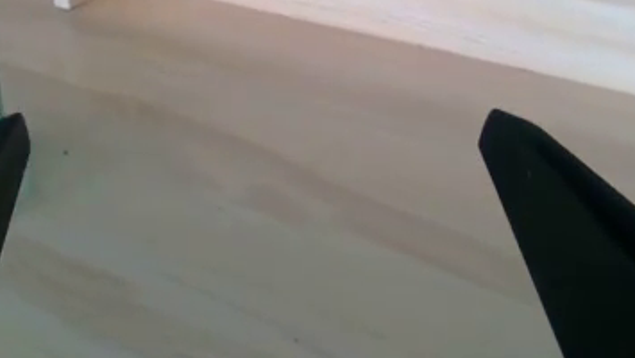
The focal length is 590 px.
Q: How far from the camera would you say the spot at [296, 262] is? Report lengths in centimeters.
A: 31.2
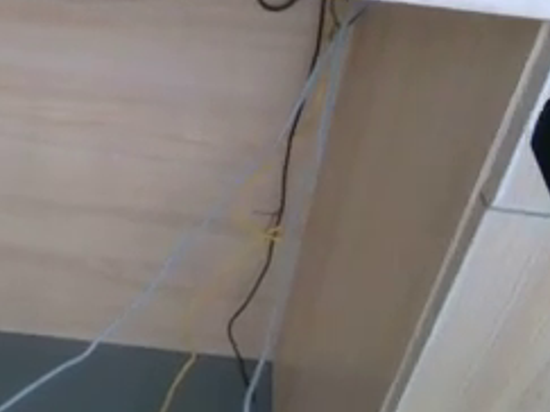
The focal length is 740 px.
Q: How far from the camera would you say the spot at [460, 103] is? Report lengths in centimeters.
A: 52.2
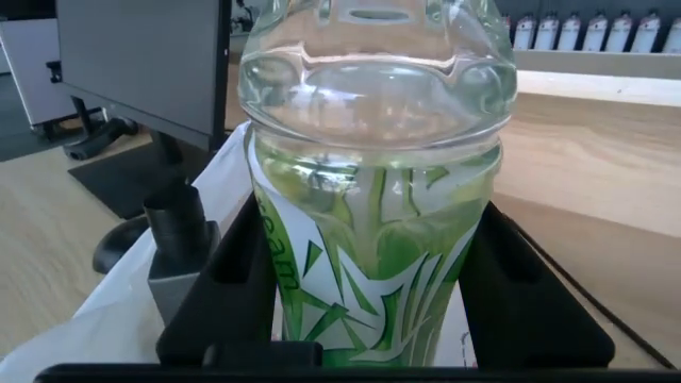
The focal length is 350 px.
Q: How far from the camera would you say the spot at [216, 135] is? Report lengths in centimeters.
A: 33.7
